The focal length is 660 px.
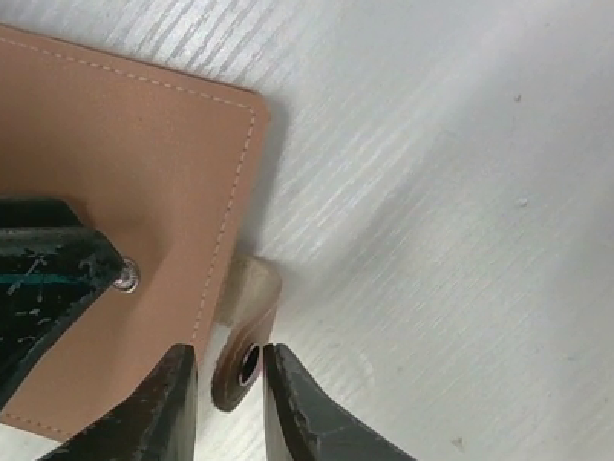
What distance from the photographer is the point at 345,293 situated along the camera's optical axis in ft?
0.577

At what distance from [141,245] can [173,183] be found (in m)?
0.018

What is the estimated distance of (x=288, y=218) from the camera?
6.81 inches

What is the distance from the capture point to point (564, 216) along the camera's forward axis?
0.168 metres

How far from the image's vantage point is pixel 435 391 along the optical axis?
7.07 inches

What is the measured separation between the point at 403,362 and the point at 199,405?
5.9 cm

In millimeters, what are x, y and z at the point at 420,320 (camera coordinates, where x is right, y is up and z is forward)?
(29, -24, 176)

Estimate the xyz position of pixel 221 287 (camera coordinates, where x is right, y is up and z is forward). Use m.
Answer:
(-0.022, -0.014, 0.165)

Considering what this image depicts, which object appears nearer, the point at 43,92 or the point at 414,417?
the point at 43,92

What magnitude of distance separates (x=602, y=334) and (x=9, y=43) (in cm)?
16.4

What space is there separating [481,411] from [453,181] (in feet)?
0.204

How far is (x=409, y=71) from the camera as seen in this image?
0.164 m

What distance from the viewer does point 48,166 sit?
0.532ft

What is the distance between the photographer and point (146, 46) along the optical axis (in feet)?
0.547

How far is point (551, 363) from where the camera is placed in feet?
0.576

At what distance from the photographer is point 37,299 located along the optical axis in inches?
5.14

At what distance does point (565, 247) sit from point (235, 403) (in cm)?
9.4

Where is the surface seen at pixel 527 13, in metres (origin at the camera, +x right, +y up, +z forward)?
(0.049, 0.049, 0.160)

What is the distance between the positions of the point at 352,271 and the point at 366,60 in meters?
0.052
